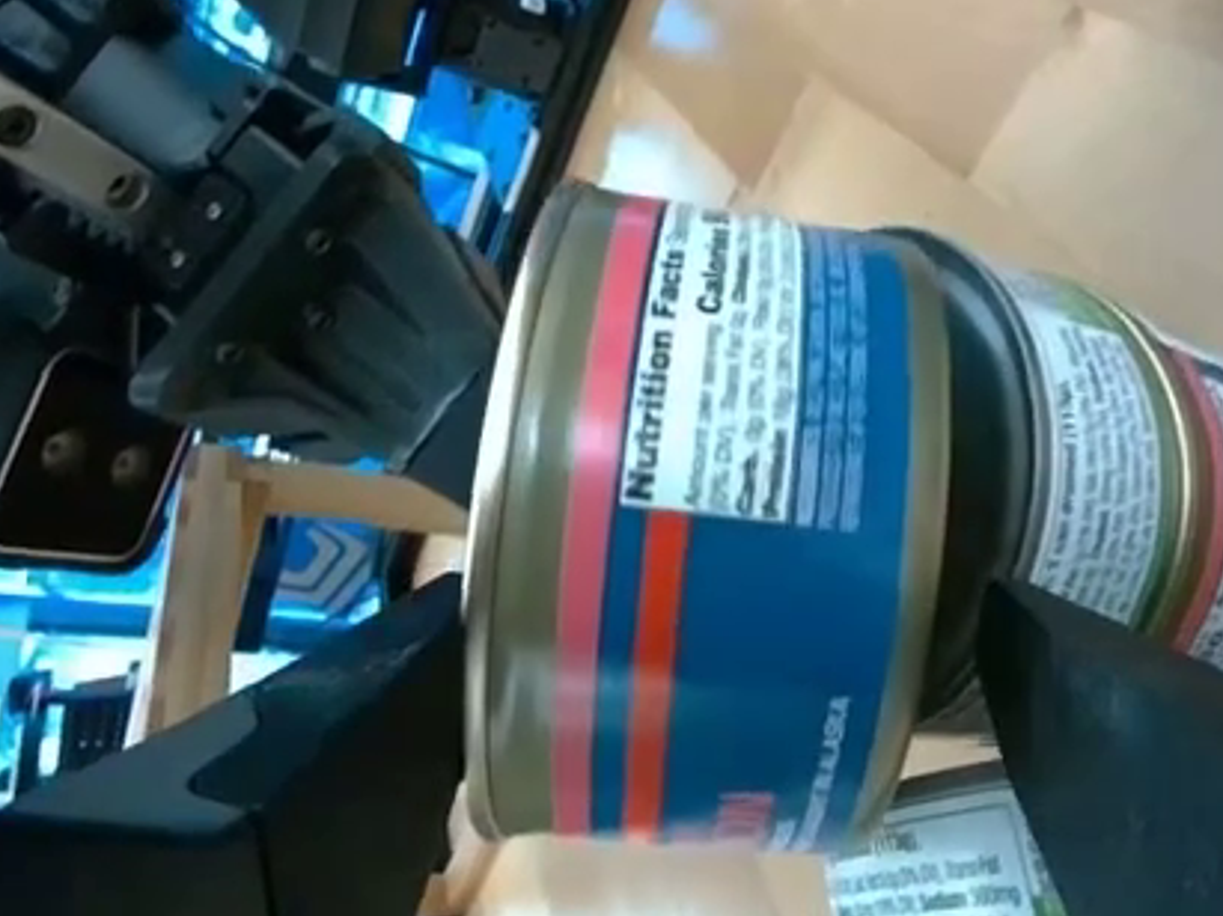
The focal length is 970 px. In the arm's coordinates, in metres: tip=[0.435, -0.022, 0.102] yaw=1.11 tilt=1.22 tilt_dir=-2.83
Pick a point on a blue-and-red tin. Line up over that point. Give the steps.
Blue-and-red tin: at (706, 539)
Spot straight below the gripper: (742, 610)
Error right in the image ≈ 0.013 m (measured parallel to the ground, though from here the point appears left of the landing spot)
Error up in the image ≈ 0.004 m
Image right, in the arm's axes = (cos(yaw), sin(yaw)) = (cos(1.11), sin(1.11)) = (0.445, 0.896)
Image up, in the arm's axes = (-sin(yaw), cos(yaw)) = (-0.896, 0.445)
Move = error right * image right + error up * image up = 0.013 * (0.445, 0.896) + 0.004 * (-0.896, 0.445) = (0.002, 0.013) m
Goal = tip + move = (0.435, -0.022) + (0.002, 0.013) = (0.437, -0.009) m
Distance to move = sqrt(0.002^2 + 0.013^2) = 0.013 m
Already lined up (within 0.02 m)? 0.013 < 0.02, so yes
